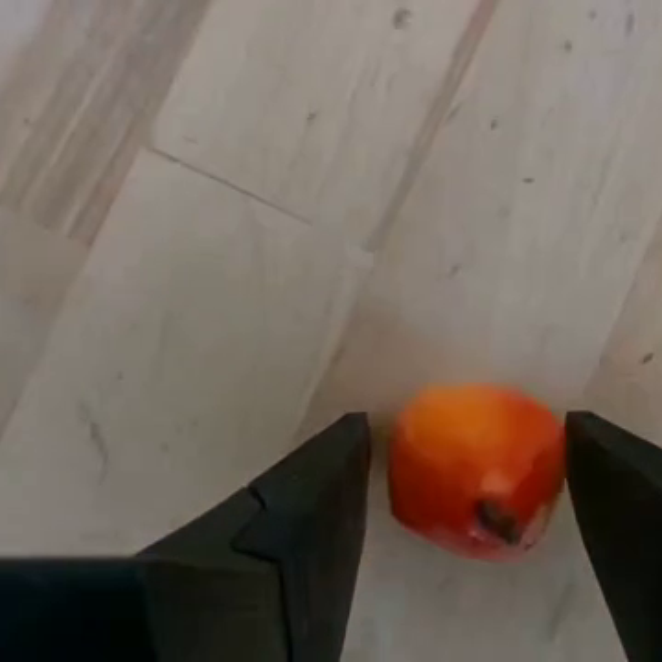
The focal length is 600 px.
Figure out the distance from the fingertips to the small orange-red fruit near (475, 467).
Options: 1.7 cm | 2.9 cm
1.7 cm
